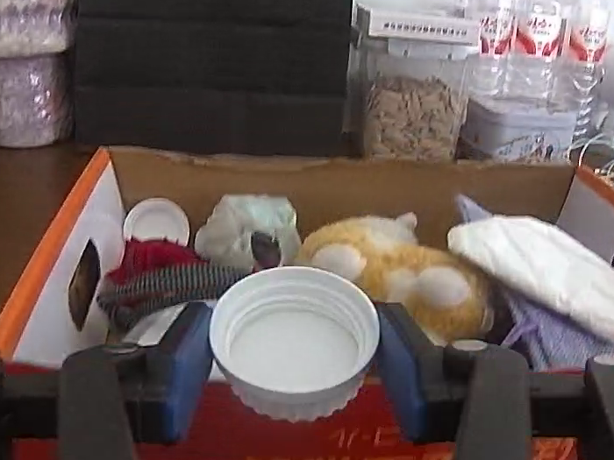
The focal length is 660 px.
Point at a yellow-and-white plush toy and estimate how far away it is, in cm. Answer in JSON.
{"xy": [381, 255], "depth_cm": 30.7}
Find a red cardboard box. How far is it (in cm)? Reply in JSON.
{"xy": [235, 453], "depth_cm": 21.0}
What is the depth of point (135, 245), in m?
0.351
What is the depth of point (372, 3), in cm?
70.4
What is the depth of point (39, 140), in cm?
61.0
